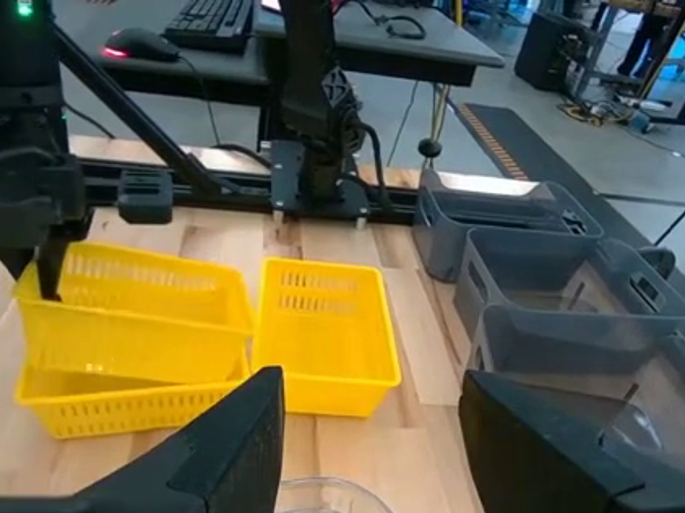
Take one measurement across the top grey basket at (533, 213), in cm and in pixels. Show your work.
True span: about 20.6 cm
Edges: (415, 223), (594, 242)
Span in pixels = sqrt((594 - 415)^2 + (242 - 223)^2) = 180 px
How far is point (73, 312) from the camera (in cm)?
34.1
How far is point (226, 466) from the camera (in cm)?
6.6
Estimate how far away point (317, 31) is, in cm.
52.6
